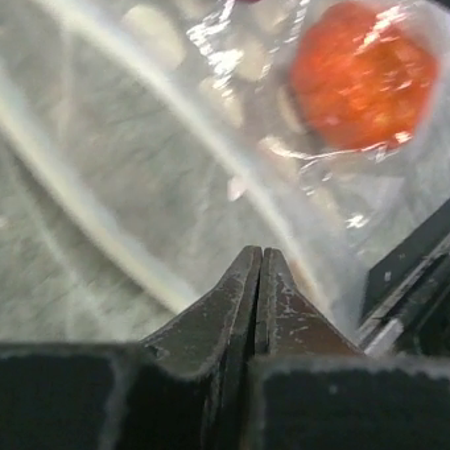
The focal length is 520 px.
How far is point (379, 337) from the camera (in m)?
0.291
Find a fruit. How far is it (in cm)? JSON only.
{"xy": [362, 77], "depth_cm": 26.0}
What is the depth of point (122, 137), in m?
0.190
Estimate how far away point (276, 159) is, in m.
0.259
